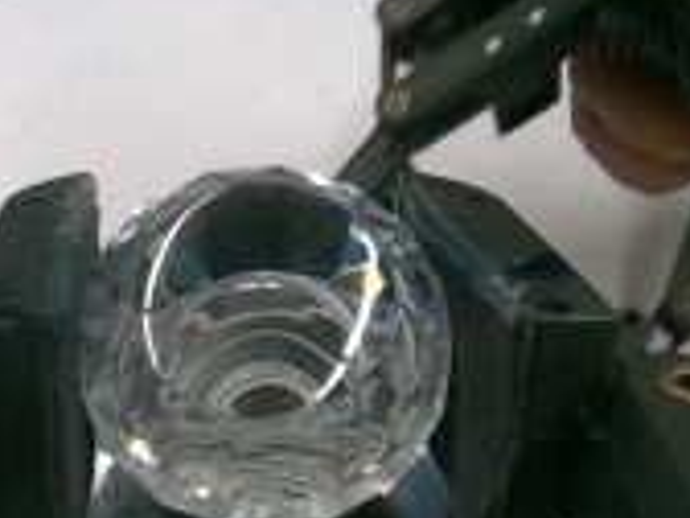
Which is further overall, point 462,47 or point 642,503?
point 462,47

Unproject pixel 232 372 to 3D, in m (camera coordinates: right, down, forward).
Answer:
(-0.012, 0.012, 0.094)

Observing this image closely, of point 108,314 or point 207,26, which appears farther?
point 207,26

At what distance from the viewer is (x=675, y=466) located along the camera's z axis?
71 mm

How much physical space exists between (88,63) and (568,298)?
331 millimetres

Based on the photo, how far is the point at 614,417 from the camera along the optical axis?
0.271 feet

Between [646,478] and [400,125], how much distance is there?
13.7cm

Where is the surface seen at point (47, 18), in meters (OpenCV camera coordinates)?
(-0.137, -0.111, 0.400)

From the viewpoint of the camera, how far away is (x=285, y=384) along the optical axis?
0.311 feet

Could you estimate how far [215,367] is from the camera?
9.4 centimetres

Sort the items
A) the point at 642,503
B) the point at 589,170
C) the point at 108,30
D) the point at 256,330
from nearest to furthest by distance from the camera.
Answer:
the point at 642,503 < the point at 256,330 < the point at 589,170 < the point at 108,30

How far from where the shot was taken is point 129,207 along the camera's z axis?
1.037 feet

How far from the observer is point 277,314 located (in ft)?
0.317

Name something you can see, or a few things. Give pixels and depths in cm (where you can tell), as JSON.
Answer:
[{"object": "clear faceted crystal knob", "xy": [264, 351]}, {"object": "white table", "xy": [10, 43], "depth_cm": 38.5}]

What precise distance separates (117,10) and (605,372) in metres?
0.369

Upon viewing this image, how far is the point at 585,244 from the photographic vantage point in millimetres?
319

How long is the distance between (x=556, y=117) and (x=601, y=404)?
0.297m

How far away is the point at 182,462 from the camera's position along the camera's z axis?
0.088 meters
